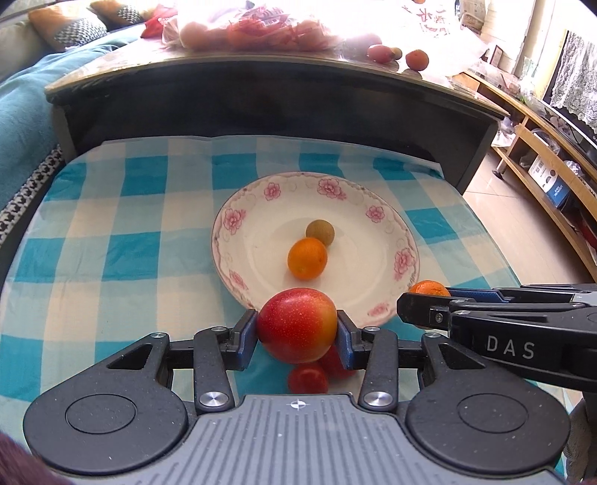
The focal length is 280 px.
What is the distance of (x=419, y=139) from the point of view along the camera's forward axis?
0.361m

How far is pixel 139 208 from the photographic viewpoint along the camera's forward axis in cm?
26.5

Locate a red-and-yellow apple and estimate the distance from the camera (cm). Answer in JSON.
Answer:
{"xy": [297, 325], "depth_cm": 12.3}

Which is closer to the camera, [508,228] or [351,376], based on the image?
[351,376]

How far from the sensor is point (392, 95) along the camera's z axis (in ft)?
0.976

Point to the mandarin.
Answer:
(428,288)

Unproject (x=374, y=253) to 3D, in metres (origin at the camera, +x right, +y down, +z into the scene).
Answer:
(0.074, 0.001, 0.265)

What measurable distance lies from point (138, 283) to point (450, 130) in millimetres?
450

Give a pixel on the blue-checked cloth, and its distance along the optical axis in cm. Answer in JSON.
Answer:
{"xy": [130, 261], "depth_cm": 22.4}

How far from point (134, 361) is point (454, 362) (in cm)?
10.8

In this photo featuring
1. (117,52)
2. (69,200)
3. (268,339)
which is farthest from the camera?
(117,52)

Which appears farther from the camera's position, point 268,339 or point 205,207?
point 205,207

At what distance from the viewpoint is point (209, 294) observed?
22.2 cm

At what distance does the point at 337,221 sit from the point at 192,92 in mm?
214

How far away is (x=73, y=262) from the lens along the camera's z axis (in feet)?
0.670

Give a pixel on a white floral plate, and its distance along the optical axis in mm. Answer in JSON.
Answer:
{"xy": [373, 299], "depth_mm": 228}

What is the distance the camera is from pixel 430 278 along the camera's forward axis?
263 mm

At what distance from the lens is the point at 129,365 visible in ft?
0.245

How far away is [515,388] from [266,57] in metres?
0.304

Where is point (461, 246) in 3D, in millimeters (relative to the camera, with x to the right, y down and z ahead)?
(199, -8, 298)

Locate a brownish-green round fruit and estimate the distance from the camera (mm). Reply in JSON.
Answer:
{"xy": [320, 232], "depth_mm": 251}

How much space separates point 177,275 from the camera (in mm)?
227
